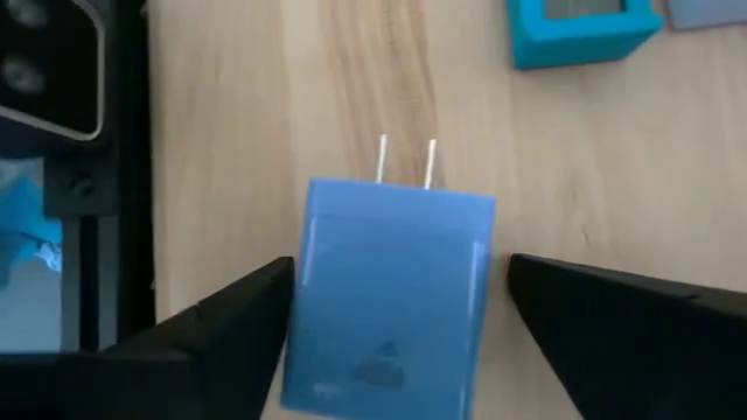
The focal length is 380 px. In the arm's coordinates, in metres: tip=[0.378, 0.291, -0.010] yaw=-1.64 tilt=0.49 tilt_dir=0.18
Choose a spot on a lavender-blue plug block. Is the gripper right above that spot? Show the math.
Lavender-blue plug block: at (395, 291)
Going straight down, the gripper lands at: (407, 272)
Error right in the picture ≈ -0.002 m
Error up in the picture ≈ -0.003 m
Picture right, in the arm's axes = (cos(yaw), sin(yaw)) = (cos(-1.64), sin(-1.64)) = (-0.069, -0.998)
Picture up, in the arm's axes = (-sin(yaw), cos(yaw)) = (0.998, -0.069)
Move = error right × picture right + error up × picture up = -0.002 × (-0.069, -0.998) + (-0.003) × (0.998, -0.069) = (-0.003, 0.002) m
Target = tip + move = (0.378, 0.291) + (-0.003, 0.002) = (0.375, 0.293) m
Length of the move = √((-0.003)² + 0.002²) = 0.004 m
Lined up (within 0.02 m)? 0.004 < 0.02, so yes
